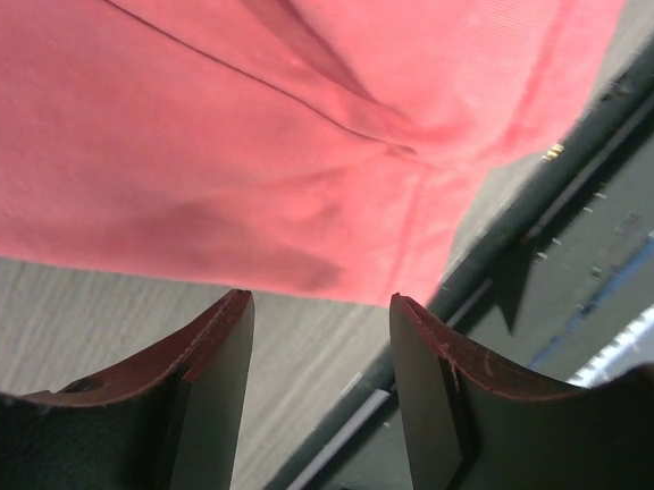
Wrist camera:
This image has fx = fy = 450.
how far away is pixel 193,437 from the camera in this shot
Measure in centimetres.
8.5 cm

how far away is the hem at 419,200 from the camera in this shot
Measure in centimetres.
16.8 cm

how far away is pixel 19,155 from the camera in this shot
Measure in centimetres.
11.7 cm

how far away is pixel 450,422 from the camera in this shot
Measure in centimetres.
7.9 cm

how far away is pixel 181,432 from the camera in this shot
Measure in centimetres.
7.7 cm

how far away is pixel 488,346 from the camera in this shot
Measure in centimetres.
24.5 cm

